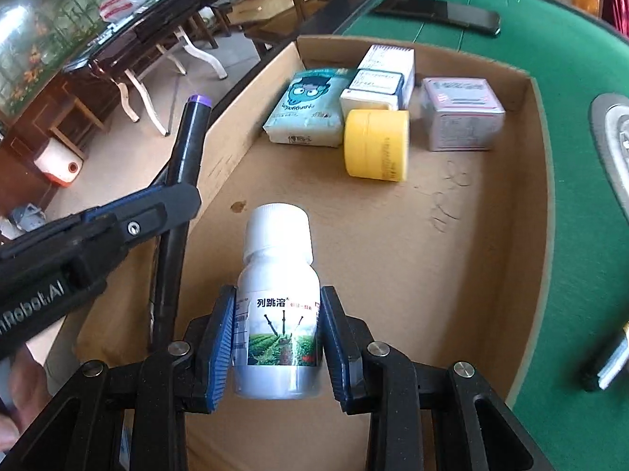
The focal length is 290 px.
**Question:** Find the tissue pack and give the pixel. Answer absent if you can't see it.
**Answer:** (310, 108)

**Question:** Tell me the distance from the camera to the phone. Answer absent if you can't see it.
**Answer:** 22.7cm

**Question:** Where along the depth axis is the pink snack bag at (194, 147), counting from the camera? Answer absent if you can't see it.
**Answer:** absent

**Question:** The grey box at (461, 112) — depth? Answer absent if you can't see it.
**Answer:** 12.2cm

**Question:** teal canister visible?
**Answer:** No

